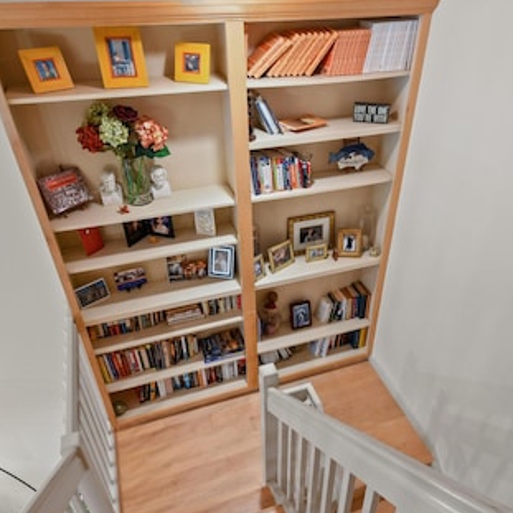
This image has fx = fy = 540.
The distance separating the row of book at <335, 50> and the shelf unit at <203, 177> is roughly 89 centimeters.
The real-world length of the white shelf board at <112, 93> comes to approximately 91 centimeters.
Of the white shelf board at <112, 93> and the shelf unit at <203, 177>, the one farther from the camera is the shelf unit.
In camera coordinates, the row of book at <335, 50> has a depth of 242 centimeters.
